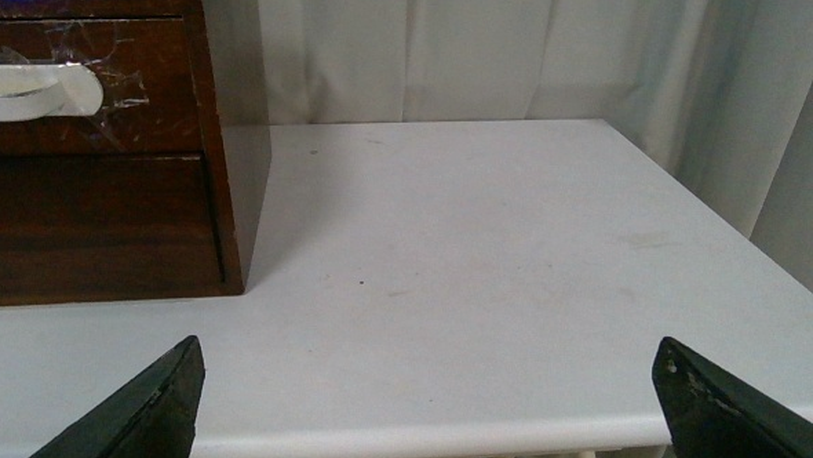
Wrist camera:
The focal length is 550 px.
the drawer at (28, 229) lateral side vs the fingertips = left
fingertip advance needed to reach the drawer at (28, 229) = 9.2 in
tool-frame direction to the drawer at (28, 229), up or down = down
